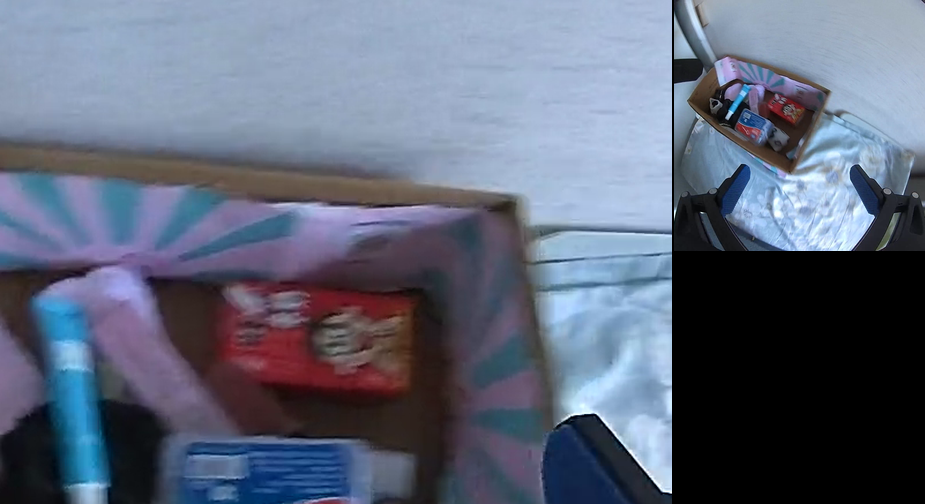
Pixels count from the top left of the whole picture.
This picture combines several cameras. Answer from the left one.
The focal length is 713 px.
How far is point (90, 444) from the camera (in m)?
0.281
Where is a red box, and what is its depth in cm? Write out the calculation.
Pixel: (323, 341)
Edge pixels: (218, 332), (414, 349)
Apparent span = sqrt((414 - 218)**2 + (349 - 332)**2) = 197 px
Actual span ~ 9.6 cm
Depth = focal length * actual span / apparent span = 713 * 9.6 / 197 = 34.7 cm
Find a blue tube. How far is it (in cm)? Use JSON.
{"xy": [72, 421], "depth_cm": 28.2}
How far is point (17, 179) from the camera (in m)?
0.308
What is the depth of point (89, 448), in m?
0.280
